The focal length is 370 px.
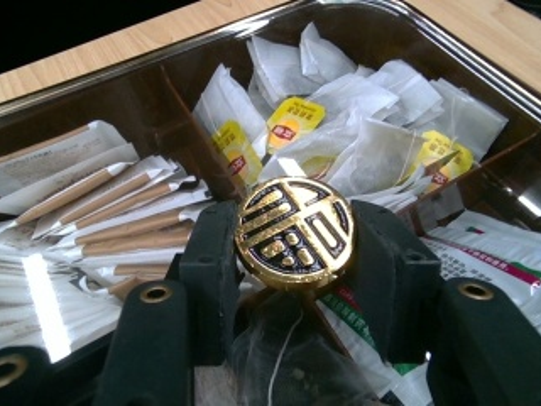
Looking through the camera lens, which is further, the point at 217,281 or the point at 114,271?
the point at 114,271

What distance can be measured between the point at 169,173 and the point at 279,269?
0.10 metres

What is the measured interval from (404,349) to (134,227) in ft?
0.37

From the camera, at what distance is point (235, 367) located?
0.365 ft

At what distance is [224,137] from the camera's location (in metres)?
0.18

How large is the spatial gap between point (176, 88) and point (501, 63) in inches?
8.91

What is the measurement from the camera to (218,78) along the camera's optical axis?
0.19m

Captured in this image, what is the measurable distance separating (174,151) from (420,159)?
115 millimetres

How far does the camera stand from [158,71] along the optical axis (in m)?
0.18

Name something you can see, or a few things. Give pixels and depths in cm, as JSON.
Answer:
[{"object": "round gold-and-black disc", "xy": [293, 232], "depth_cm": 9.2}]

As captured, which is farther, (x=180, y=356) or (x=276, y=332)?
(x=276, y=332)

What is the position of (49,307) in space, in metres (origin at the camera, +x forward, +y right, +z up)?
(0.123, -0.075, -0.036)

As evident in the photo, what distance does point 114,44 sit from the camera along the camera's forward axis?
11.17 inches

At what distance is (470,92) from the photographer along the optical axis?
17.7 centimetres

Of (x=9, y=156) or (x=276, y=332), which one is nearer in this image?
(x=276, y=332)

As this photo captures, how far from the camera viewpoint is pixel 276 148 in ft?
0.55

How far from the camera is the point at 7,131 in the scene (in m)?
0.16

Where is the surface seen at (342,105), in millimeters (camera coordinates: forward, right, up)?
(166, 32, 44)
